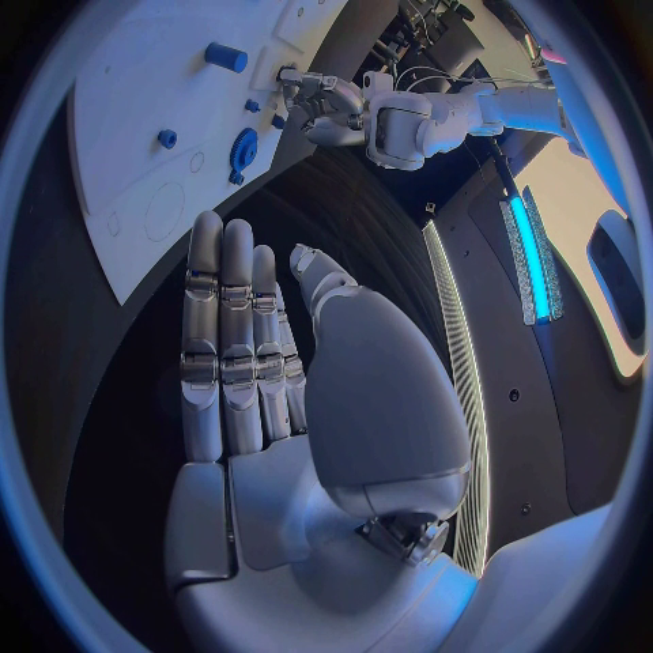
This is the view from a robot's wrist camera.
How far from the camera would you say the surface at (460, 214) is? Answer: approx. 226.8 centimeters
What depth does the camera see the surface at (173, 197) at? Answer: approx. 15.4 centimeters
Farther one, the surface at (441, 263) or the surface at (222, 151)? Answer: the surface at (441, 263)
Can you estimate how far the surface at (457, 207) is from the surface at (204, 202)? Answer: approx. 358.6 centimeters
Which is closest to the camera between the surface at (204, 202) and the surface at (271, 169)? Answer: the surface at (204, 202)
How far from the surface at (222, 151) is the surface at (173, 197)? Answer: approx. 9.0 centimeters
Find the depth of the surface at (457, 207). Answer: approx. 234.6 centimeters
